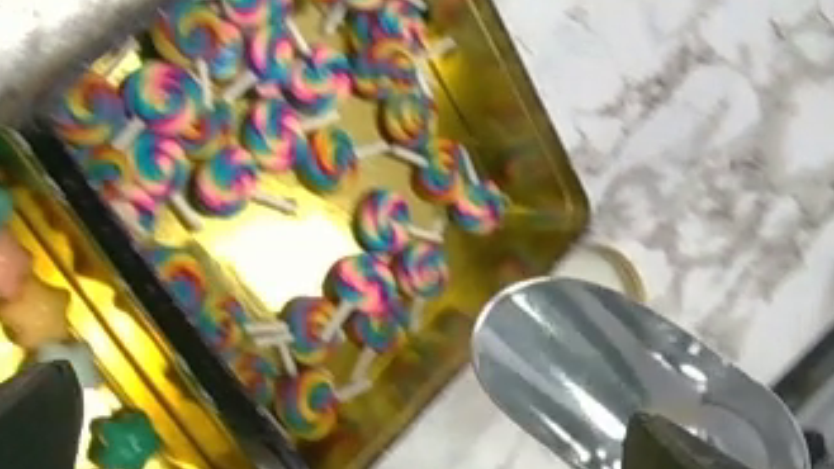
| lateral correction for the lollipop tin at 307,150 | Left |
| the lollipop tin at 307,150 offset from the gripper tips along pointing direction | 8.4 inches |
